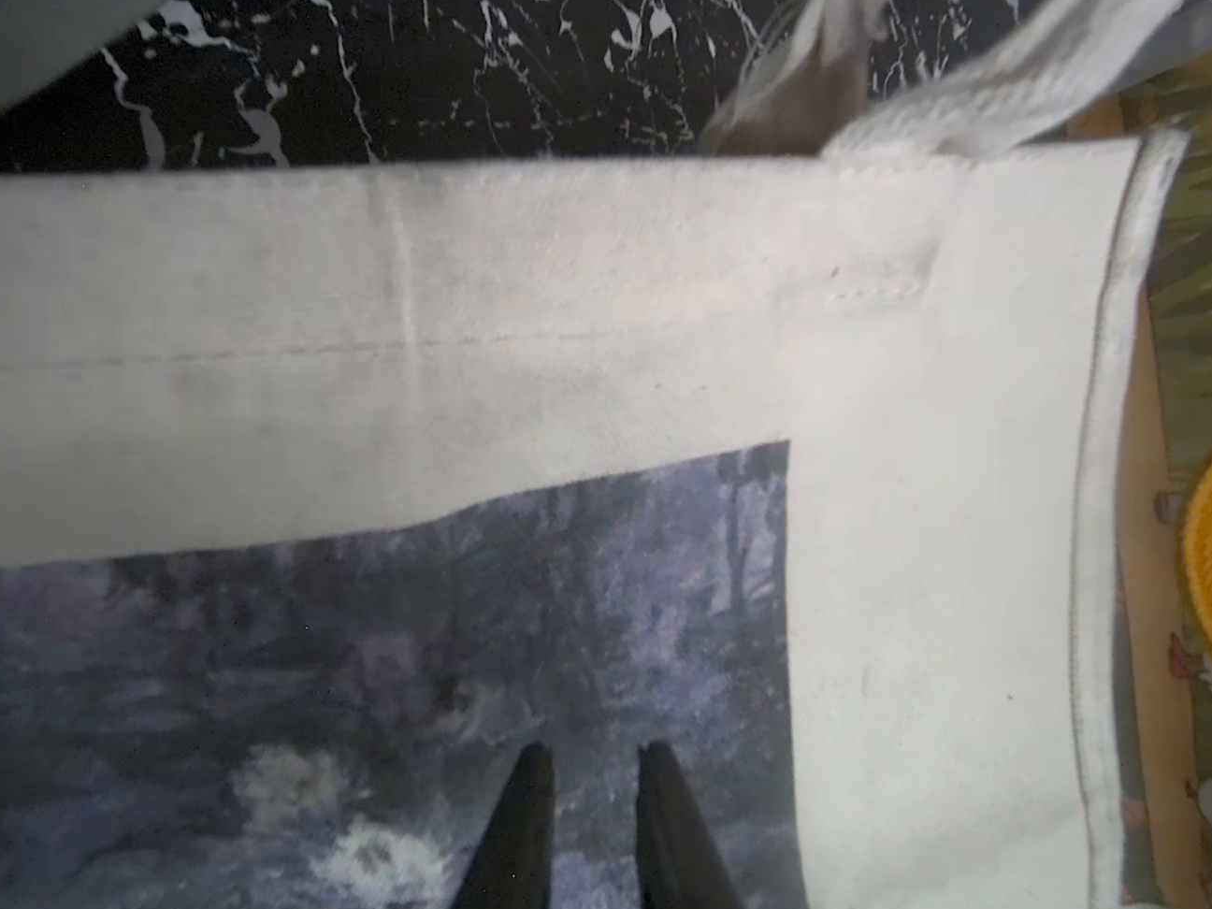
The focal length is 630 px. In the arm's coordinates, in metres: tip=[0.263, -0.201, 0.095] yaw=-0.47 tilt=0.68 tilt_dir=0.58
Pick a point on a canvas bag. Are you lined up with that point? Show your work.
Canvas bag: at (124, 364)
Going straight down, the gripper lands at: (538, 707)
Error right in the picture ≈ -0.069 m
Error up in the picture ≈ 0.058 m
Picture right, in the arm's axes = (cos(yaw), sin(yaw)) = (cos(-0.47), sin(-0.47)) = (0.892, -0.453)
Picture up, in the arm's axes = (-sin(yaw), cos(yaw)) = (0.453, 0.892)
Move = error right × picture right + error up × picture up = -0.069 × (0.892, -0.453) + 0.058 × (0.453, 0.892) = (-0.035, 0.083) m
Goal = tip + move = (0.263, -0.201) + (-0.035, 0.083) = (0.228, -0.118) m
Length of the move = √((-0.035)² + 0.083²) = 0.090 m
Lined up (within 0.02 m)? 0.090 ≥ 0.02, so no
